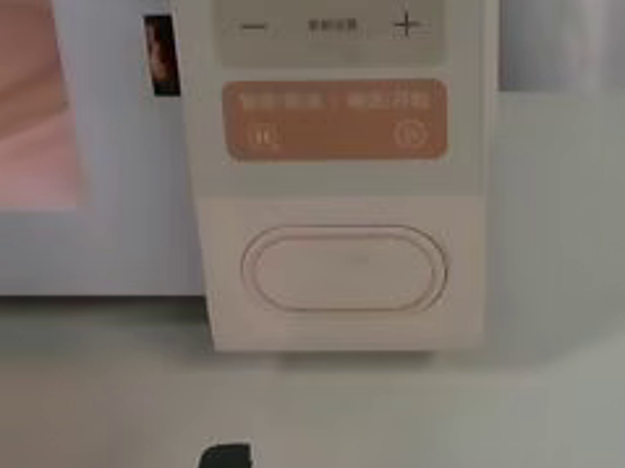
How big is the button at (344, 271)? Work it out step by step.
True span ≈ 5.8 cm
Edge pixels: (244, 271), (445, 271)
Span in the image = 445 − 244 = 201 px
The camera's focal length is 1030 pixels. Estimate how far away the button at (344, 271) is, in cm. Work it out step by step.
Depth = focal length × true span ÷ span in the image = 1030 × 5.8 ÷ 201 = 29.7 cm
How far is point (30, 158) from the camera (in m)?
0.355
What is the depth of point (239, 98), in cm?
27.2
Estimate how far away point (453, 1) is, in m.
0.260
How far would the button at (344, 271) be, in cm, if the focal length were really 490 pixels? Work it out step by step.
Depth = focal length × true span ÷ span in the image = 490 × 5.8 ÷ 201 = 14.1 cm
